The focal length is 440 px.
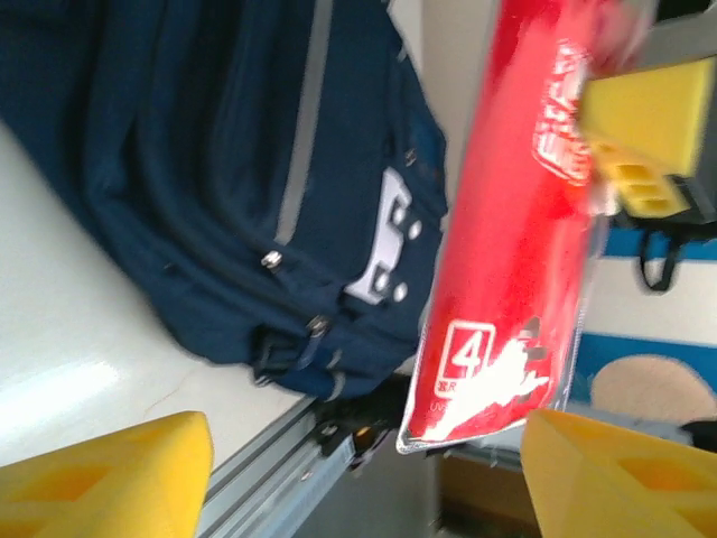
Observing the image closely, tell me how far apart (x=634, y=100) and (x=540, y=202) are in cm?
4.2

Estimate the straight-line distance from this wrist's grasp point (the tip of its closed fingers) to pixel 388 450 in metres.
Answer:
0.615

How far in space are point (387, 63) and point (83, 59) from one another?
0.818 ft

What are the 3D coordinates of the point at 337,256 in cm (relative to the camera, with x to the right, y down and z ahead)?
(-1.5, -0.7, 29.8)

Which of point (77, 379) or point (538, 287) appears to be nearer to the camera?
point (538, 287)

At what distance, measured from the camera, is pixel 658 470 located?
0.070 meters

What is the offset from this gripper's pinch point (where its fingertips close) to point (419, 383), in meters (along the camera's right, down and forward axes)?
(0.015, -0.002, 0.030)

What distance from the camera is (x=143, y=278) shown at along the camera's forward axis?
214 mm

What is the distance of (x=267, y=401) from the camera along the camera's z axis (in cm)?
38.9

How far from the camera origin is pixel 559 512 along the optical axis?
7.7cm

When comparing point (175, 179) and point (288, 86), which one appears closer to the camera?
point (175, 179)

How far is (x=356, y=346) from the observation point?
0.377 metres

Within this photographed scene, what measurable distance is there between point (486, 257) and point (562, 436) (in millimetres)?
54

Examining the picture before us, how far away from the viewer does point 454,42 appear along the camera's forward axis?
71.0 centimetres

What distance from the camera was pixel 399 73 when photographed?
42.9 centimetres

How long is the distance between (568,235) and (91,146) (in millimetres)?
186

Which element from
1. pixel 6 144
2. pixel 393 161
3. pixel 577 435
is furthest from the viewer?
pixel 393 161

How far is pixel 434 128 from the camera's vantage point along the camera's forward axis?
0.499 m

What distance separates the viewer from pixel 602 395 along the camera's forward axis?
64.1 cm

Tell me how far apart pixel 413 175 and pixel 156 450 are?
368 mm

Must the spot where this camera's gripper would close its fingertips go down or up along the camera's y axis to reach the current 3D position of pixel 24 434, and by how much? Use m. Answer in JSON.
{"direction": "down", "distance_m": 0.048}

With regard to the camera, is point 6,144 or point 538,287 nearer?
point 538,287

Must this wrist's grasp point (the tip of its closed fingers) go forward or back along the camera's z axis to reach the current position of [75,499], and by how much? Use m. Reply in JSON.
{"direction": "back", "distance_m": 0.034}

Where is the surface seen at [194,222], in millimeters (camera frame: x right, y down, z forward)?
(-81, -22, 216)

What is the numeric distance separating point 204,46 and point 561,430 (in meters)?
0.223

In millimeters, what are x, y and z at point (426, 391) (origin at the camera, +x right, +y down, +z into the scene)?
(19, 35, 123)

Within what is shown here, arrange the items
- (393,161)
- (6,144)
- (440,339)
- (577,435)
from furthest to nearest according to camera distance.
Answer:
(393,161)
(6,144)
(440,339)
(577,435)
